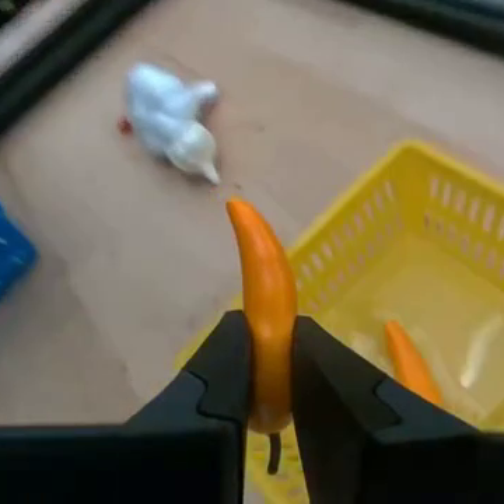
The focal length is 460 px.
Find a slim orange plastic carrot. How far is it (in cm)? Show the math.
Position in the image: (269, 284)
Endpoints: (245, 317), (295, 311)
Span in pixels = √((295 - 245)² + (317 - 311)²) = 50 px
Physical span ≈ 1.1 cm
Distance = focal length × physical span / span in pixels = 460 × 1.1 / 50 = 10.1 cm
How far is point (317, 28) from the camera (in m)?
0.35
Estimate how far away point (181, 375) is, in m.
0.07
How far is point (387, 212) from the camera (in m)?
0.22
